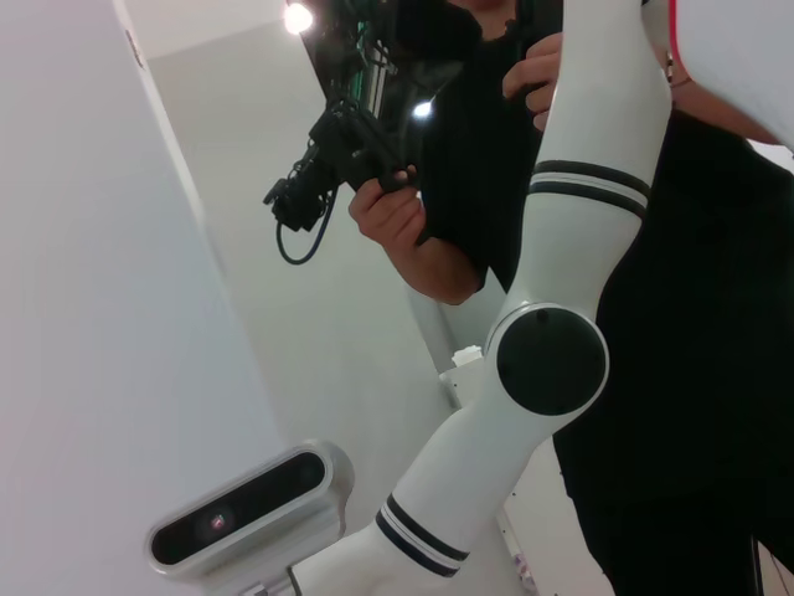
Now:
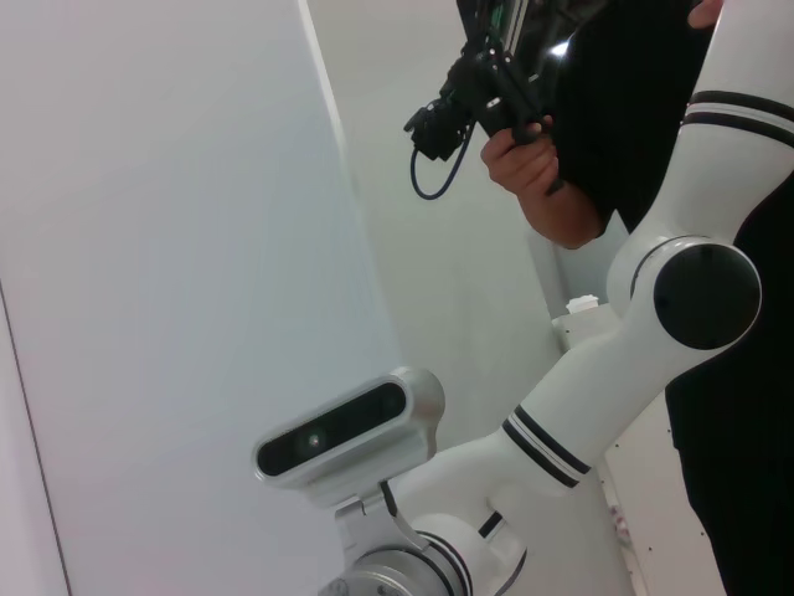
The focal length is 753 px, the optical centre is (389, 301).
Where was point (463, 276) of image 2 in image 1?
[347, 339]
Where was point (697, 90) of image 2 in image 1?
[540, 159]
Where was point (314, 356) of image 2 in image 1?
[186, 451]
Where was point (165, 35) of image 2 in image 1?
out of view
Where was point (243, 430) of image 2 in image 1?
[111, 542]
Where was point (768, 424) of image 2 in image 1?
[649, 465]
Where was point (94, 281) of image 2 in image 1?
out of view
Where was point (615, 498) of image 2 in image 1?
[517, 547]
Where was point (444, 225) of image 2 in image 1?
[324, 289]
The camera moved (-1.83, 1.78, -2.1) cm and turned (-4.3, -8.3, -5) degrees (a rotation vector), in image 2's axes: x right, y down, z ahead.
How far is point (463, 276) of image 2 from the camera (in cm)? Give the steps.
Same point in image 1: (347, 339)
Lens distortion: small
Without the rotation = (347, 339) rotated by (4.3, 8.3, 5) degrees = (456, 283)
Shift in x = 456 − 463 = -7 px, too small to triangulate
Estimated depth ≈ 190.7 cm
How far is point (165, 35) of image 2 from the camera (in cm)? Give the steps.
Same point in image 1: out of view, so can't triangulate
Estimated depth ≈ 81.2 cm
